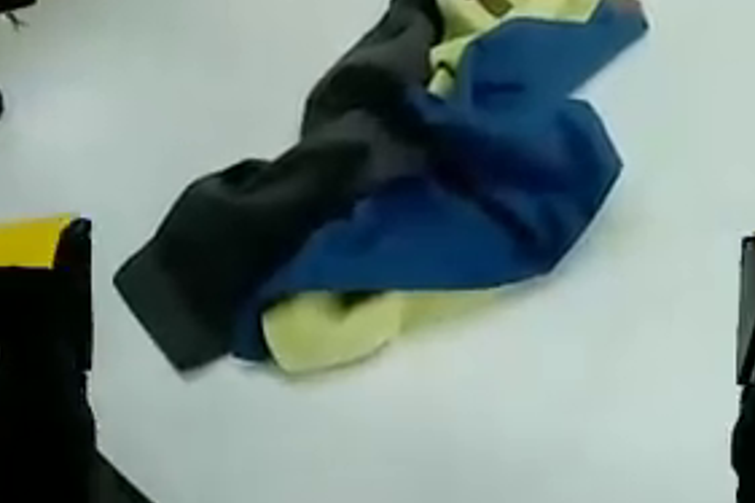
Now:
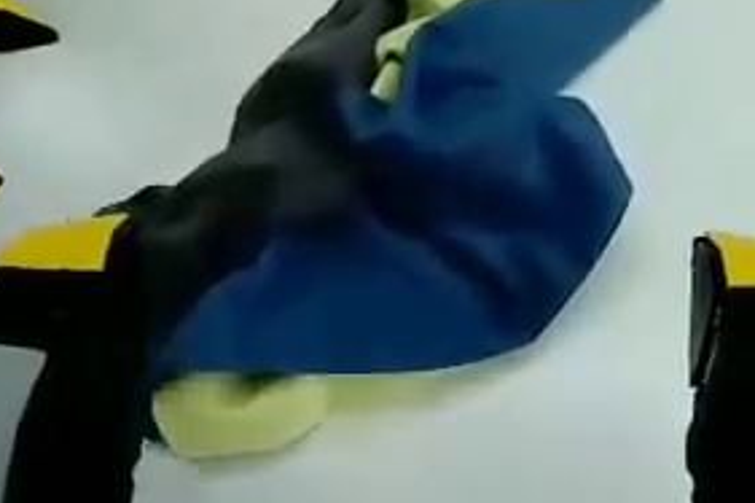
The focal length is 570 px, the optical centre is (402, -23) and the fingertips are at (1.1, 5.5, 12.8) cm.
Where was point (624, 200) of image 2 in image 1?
[615, 170]
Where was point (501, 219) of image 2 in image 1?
[532, 184]
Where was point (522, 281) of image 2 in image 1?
[545, 227]
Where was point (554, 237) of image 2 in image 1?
[570, 197]
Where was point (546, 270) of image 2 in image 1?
[562, 219]
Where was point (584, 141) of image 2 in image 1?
[589, 130]
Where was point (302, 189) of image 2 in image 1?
[380, 160]
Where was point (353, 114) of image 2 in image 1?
[422, 106]
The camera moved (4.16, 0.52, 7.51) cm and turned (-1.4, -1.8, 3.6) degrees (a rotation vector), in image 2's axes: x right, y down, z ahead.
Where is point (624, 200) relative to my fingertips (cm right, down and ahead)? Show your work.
Match in image 1: (615, 170)
Lens distortion: large, but it has little effect on this depth
Without the rotation = (615, 170) rotated by (1.4, 1.8, -3.6) degrees = (645, 143)
Disparity in y = 143 - 200 = -57 px
Pixels from centre = 143 - (-23) = 166 px
Depth = (focal length * move down - pixels from centre * move ahead) / disparity = (570 * 0.52 - 166 * 7.51) / (-57) = (296.4 - 1246.66) / (-57) = -950.26 / (-57) = 16.7 cm
Right of the camera: about 7.3 cm
Down from the camera: about 7.3 cm
From the fingertips = (right, down, depth) - fingertips = (7.3, 7.3, 16.7) - (1.1, 5.5, 12.8) = (6.2, 1.8, 3.9) cm
Between the fingers? no
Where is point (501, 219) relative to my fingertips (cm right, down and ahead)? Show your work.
Match in image 1: (532, 184)
Lens distortion: large, but it has little effect on this depth
Without the rotation = (532, 184) rotated by (1.4, 1.8, -3.6) degrees = (562, 161)
Disparity in x = 562 - 501 = 61 px
Pixels from centre = 562 - 402 = 160 px
Depth = (focal length * move right - pixels from centre * move ahead) / disparity = (570 * 4.16 - 160 * 7.51) / 61 = (2371.2 - 1201.6) / 61 = 1169.6 / 61 = 19.2 cm
Right of the camera: about 3.6 cm
Down from the camera: about 8.8 cm
From the fingertips = (right, down, depth) - fingertips = (3.6, 8.8, 19.2) - (1.1, 5.5, 12.8) = (2.5, 3.3, 6.4) cm
Between the fingers? no
